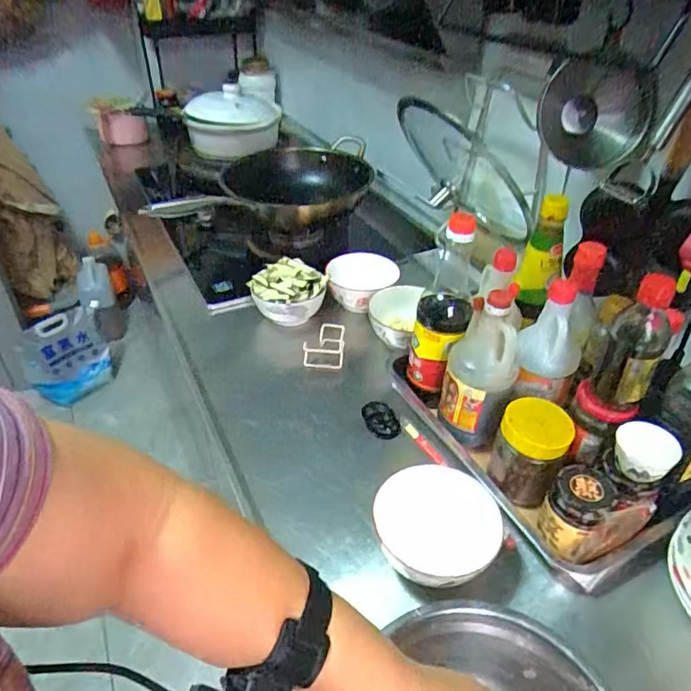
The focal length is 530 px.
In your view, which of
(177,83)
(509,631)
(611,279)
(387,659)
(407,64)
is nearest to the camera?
(387,659)

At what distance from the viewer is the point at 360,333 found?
1.02 m

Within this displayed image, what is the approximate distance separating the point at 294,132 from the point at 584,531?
5.315ft

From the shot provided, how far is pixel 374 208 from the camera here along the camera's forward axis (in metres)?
1.27

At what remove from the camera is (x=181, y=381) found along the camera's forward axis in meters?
2.04

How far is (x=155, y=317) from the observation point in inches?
82.04

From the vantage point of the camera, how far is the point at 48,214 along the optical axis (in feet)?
6.89

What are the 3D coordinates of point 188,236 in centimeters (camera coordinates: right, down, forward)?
(-44.5, -30.8, 151.3)

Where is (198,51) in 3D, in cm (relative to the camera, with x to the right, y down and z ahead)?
(-47.0, -94.4, 171.5)

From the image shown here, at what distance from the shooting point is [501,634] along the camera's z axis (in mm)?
489

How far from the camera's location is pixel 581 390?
638mm

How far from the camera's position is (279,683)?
0.33 metres

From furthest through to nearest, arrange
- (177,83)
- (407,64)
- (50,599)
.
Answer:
(177,83)
(407,64)
(50,599)

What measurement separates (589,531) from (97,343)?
1889 mm

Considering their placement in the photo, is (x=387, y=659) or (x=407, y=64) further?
(x=407, y=64)

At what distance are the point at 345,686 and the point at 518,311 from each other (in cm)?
56.8

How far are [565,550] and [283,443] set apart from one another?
37.7 cm

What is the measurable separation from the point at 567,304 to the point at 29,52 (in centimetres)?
208.8

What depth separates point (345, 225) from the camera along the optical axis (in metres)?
1.18

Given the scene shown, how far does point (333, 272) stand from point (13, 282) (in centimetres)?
161.8

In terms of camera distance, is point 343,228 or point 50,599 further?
point 343,228

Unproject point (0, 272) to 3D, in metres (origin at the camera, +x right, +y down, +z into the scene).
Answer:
(-1.271, -0.270, 1.968)

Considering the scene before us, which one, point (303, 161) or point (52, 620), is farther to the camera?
point (303, 161)
